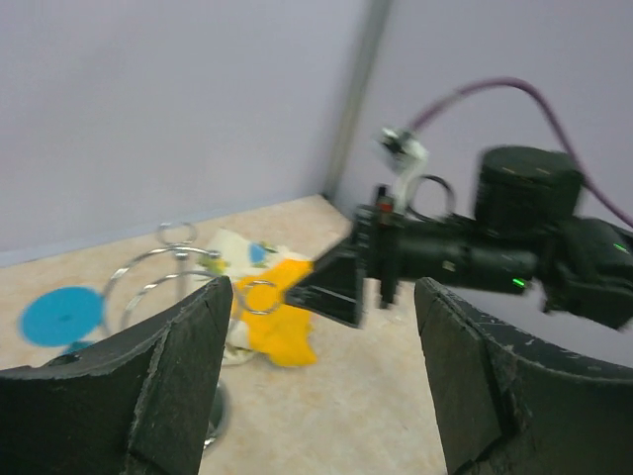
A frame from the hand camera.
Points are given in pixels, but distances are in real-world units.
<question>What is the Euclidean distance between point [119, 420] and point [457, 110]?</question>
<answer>0.832 meters.</answer>
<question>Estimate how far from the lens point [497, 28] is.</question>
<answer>0.682 meters.</answer>
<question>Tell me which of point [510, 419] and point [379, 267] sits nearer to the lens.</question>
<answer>Point [510, 419].</answer>
